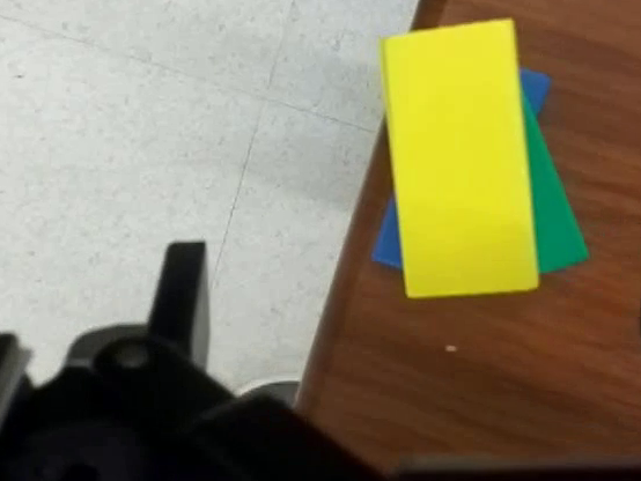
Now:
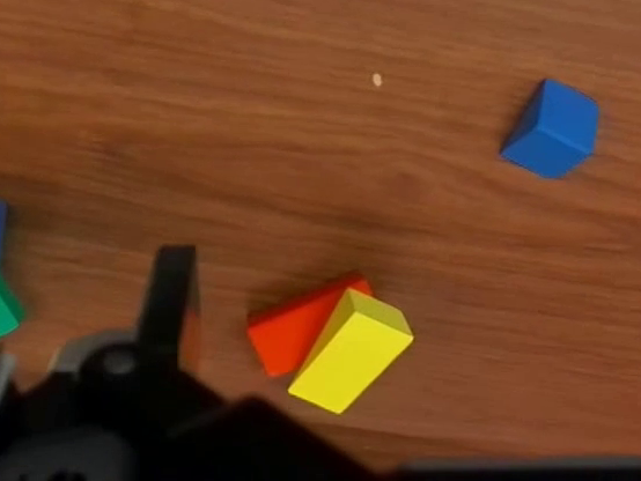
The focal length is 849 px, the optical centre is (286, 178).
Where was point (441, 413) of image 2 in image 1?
out of view
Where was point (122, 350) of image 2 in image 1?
on the gripper
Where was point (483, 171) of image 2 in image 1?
out of view
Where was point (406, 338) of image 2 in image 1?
out of view
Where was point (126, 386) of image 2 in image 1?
on the gripper
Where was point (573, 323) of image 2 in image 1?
out of view
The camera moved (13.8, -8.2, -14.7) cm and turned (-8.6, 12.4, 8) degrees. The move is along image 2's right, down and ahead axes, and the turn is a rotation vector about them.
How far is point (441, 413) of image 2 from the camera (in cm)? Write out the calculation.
Same point in image 1: out of view, so can't triangulate
Depth by eye ≈ 42.6 cm
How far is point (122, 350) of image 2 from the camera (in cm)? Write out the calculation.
Same point in image 1: it moves with the camera, so can't triangulate
Depth by eye ≈ 11.7 cm
